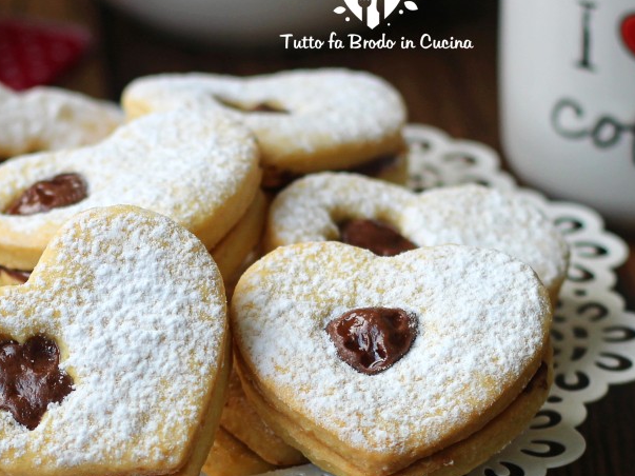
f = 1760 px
estimated 3D distance, the heart-shaped cookie at (393,359) to the dark brown jam at (25,379): 0.071 m
